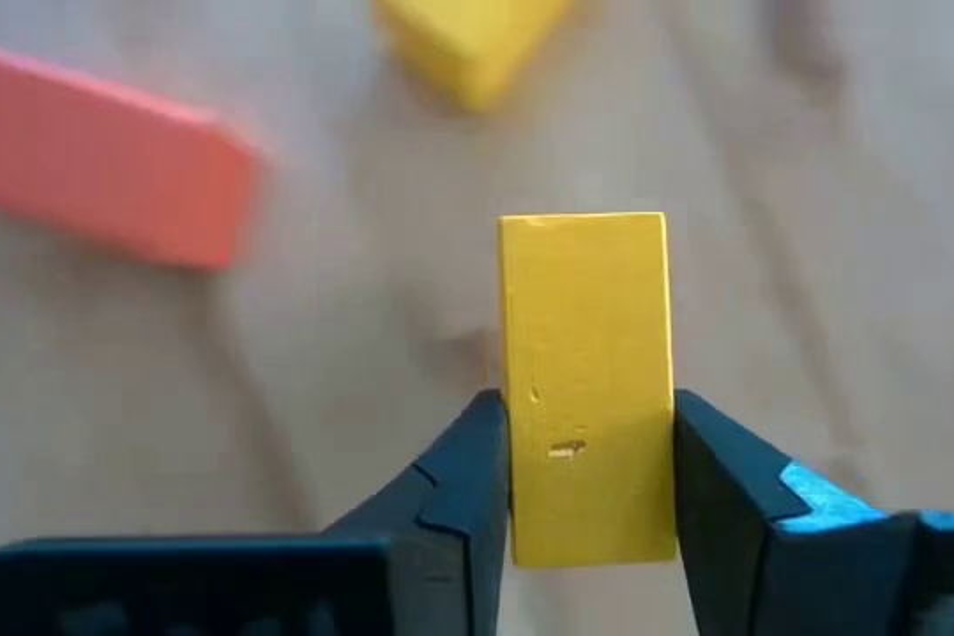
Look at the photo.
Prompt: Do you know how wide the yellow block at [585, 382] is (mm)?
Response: It measures about 28 mm.

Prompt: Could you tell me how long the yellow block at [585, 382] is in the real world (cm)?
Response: It's about 5.7 cm long.

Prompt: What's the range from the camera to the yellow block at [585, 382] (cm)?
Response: Approximately 9.4 cm.

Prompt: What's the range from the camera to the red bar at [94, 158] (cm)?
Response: I'd estimate 10.6 cm.

